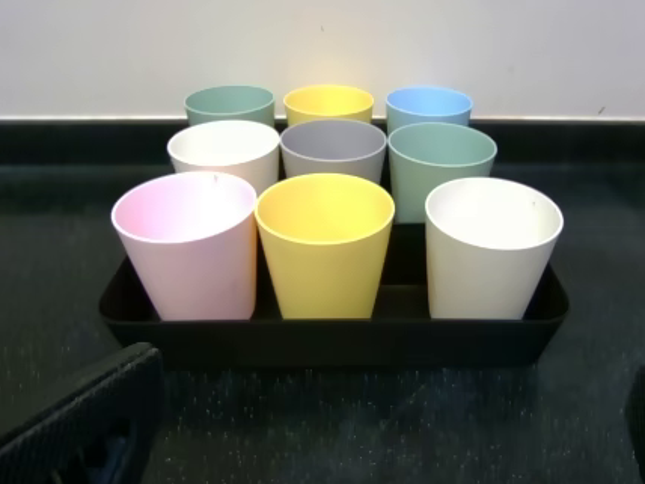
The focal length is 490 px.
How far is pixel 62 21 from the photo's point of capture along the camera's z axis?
45.5cm

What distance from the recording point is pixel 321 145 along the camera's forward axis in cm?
36.9

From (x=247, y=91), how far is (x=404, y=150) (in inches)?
6.51

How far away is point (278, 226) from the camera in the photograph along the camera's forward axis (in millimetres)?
288

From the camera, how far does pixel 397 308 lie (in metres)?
0.324

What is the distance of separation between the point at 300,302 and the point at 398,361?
0.068 m

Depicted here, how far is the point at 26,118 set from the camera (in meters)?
0.510

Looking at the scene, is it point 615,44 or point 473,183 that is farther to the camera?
point 615,44

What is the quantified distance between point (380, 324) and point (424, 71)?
0.945 ft

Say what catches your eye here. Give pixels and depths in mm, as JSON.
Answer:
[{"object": "black tray", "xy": [336, 336], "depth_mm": 272}]

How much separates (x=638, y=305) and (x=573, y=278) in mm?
47

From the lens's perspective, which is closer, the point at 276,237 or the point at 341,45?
the point at 276,237

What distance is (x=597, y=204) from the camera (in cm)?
43.9

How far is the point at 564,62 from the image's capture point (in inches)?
17.53

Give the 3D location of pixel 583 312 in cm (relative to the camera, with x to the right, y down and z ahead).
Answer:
(18.0, 4.9, 32.0)

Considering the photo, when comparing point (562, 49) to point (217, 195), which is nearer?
point (217, 195)

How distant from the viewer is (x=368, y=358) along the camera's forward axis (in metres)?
0.283

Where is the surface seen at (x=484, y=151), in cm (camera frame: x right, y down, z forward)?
(11.7, -6.5, 34.0)
